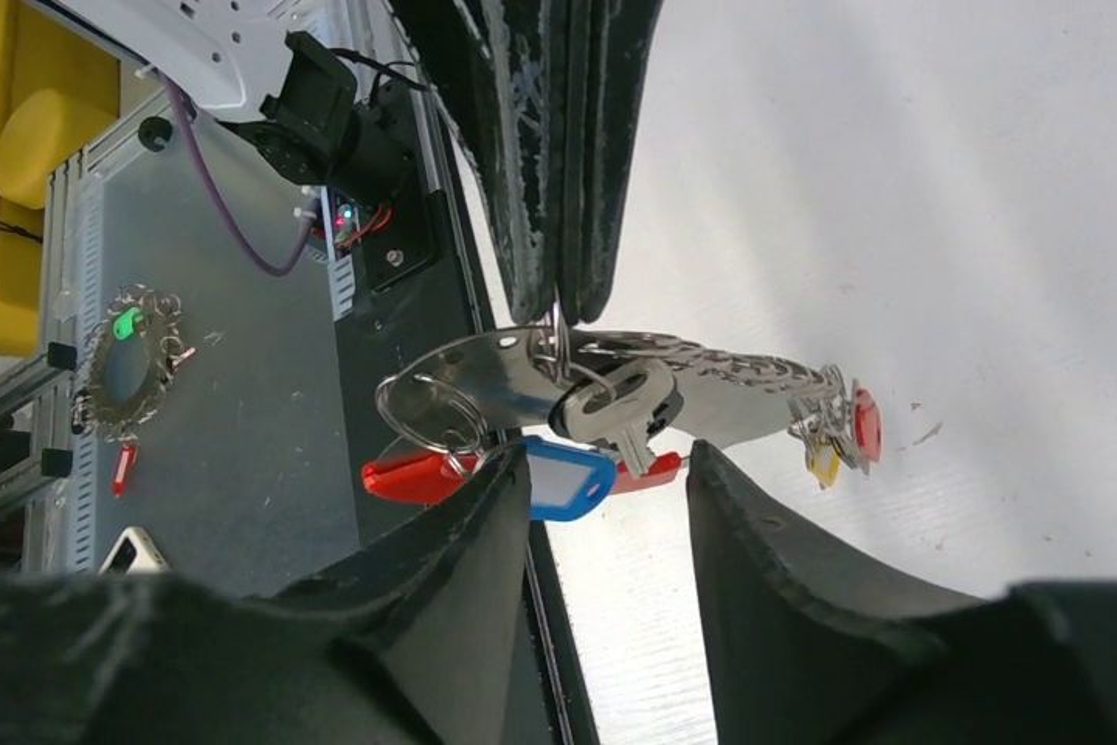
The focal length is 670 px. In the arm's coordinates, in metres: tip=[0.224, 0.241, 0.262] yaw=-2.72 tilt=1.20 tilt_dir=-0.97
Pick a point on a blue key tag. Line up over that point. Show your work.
Blue key tag: at (573, 472)
Spot straight below the gripper: (608, 458)
Gap right in the picture ≈ -0.011 m
Gap up in the picture ≈ -0.002 m
Picture right, in the arm's axes = (cos(yaw), sin(yaw)) = (cos(-2.72), sin(-2.72)) = (-0.912, -0.409)
Picture up, in the arm's axes = (-sin(yaw), cos(yaw)) = (0.409, -0.912)
Move = gap right * picture right + gap up * picture up = -0.011 * (-0.912, -0.409) + (-0.002) * (0.409, -0.912) = (0.009, 0.006) m
Goal = tip + move = (0.224, 0.241) + (0.009, 0.006) = (0.233, 0.247) m
Length of the move = sqrt(0.009^2 + 0.006^2) = 0.011 m
Lined up to begin with (within 0.02 m)? 0.011 < 0.02, so yes
